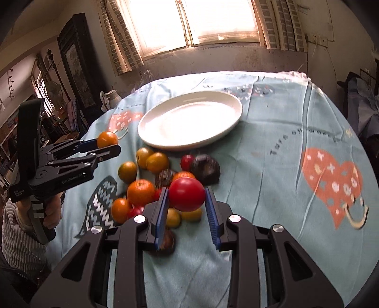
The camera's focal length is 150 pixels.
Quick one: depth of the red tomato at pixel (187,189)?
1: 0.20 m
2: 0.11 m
2: 0.11 m
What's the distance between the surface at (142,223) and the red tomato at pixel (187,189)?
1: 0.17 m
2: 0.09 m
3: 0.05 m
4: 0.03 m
3: 0.05 m
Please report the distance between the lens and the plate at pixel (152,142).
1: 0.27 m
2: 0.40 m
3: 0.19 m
1: 0.27 m
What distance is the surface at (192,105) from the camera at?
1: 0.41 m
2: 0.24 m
1: 0.41 m
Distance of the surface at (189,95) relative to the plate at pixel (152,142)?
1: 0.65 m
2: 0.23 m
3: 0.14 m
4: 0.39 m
2: 0.23 m
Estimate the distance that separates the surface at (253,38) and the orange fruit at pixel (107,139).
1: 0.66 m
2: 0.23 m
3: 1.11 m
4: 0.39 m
3: 1.11 m
